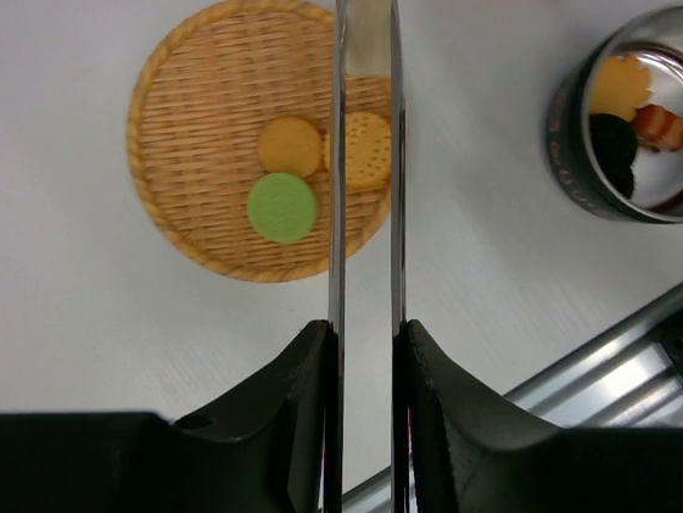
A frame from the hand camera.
(1) Could you check which is nearer to the camera, point [213, 412] or point [527, 223]? Tell me briefly.
Solution: Point [213, 412], by the look of it.
(2) How far is point [261, 150] from me, looking through this camera? Answer in a sentence.
Solution: I'd estimate 31 centimeters.
(3) Is point [536, 23] at less than 74 centimeters from the camera? Answer yes or no.
Solution: Yes.
(4) Guess how far point [386, 418] is from the lens. Tell me briefly.
Solution: 33 centimeters.
